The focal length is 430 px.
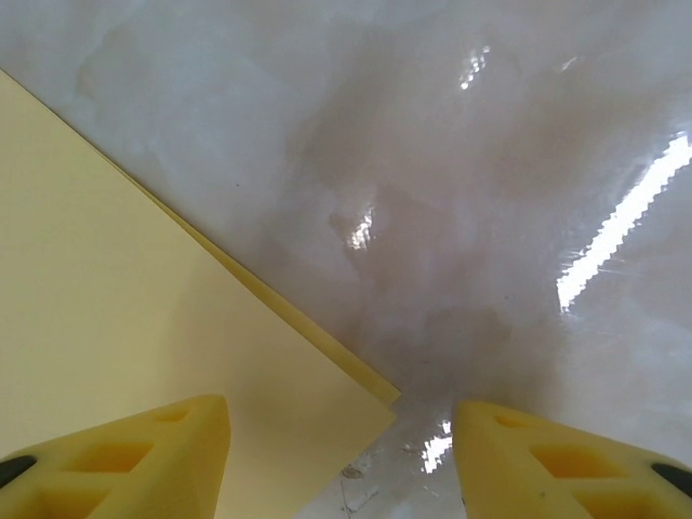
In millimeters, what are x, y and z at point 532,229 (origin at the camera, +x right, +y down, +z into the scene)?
(38, -7, 84)

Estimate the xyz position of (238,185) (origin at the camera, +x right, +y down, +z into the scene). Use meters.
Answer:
(-0.022, -0.017, 0.092)

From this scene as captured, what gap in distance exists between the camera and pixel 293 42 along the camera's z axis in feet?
0.273

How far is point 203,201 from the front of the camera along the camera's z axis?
95mm

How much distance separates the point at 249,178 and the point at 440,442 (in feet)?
0.243

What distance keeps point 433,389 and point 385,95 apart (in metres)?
0.064

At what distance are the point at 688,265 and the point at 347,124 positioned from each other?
7.1cm

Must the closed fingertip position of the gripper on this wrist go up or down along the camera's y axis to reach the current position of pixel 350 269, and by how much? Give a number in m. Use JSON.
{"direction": "up", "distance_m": 0.033}

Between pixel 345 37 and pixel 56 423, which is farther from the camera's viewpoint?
pixel 56 423

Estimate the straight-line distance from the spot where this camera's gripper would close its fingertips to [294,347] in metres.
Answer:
0.019

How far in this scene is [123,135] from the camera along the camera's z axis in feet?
0.309

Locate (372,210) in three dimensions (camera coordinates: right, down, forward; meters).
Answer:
(0.007, -0.011, 0.089)

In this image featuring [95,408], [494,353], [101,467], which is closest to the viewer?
[101,467]

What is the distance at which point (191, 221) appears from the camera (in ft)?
0.316

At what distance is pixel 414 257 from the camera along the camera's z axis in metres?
0.089

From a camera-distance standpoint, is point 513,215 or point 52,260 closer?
point 513,215

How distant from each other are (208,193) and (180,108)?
0.73 inches

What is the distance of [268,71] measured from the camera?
0.086m

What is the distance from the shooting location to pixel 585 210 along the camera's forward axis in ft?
0.267

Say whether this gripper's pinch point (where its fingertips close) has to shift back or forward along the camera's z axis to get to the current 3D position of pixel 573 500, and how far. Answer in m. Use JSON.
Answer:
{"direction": "back", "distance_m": 0.038}

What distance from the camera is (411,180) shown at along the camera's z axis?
8.6cm

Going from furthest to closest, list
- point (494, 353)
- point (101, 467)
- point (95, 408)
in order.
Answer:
point (95, 408) > point (494, 353) > point (101, 467)

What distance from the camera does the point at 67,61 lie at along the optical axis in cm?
9.2

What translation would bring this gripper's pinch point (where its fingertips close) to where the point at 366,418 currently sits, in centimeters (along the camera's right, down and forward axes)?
(0.6, 0.2, 0.6)

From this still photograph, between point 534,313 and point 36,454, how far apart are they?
3.64 inches

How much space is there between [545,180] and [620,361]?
0.041 m
